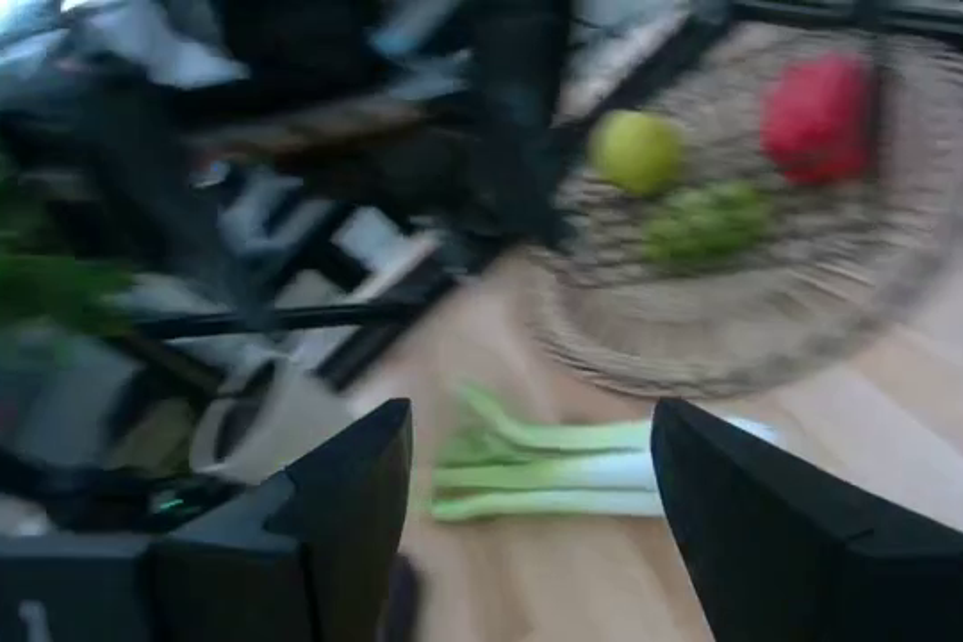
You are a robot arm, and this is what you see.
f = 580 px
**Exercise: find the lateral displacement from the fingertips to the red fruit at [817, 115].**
Right: 21.4 centimeters.

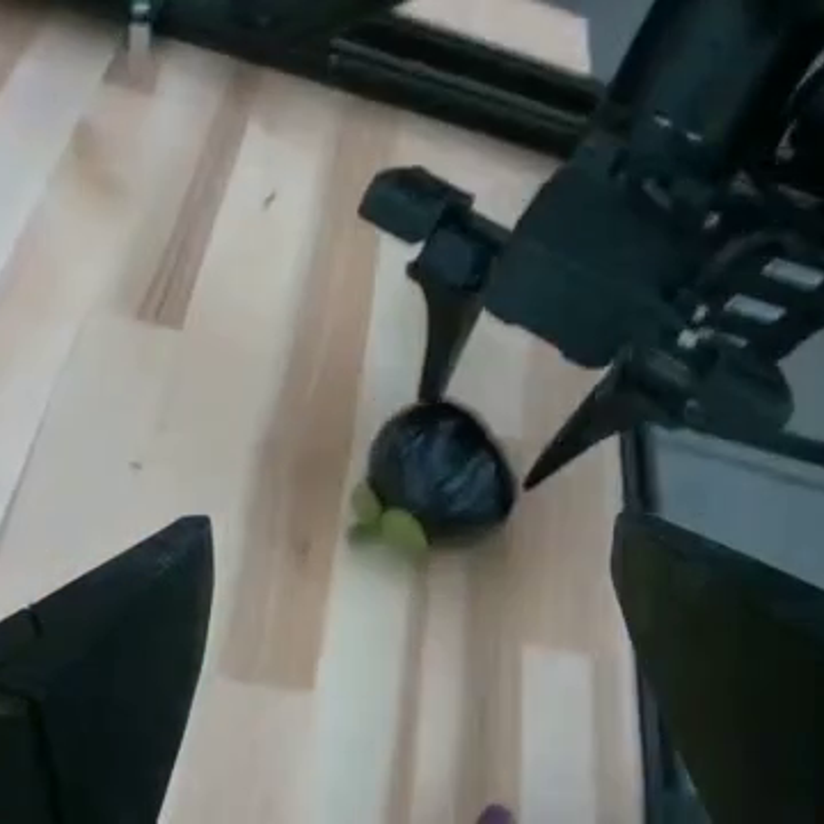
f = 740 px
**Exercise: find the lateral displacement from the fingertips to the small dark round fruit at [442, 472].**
Right: 2.8 centimeters.

